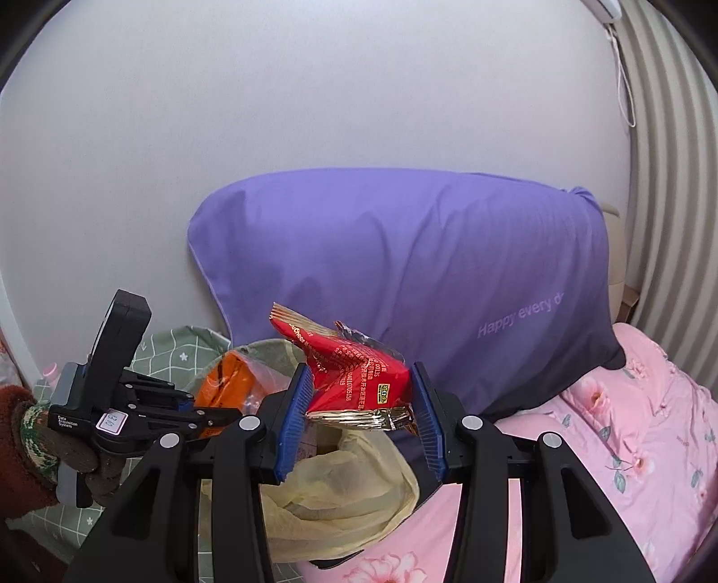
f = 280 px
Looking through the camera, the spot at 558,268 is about 51.5 cm away.
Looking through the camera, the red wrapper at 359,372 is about 11.4 cm away.
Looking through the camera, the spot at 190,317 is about 45.0 cm away.
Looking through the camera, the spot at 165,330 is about 43.8 cm away.
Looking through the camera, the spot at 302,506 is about 14.4 cm away.
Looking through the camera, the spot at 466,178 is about 47.5 cm away.
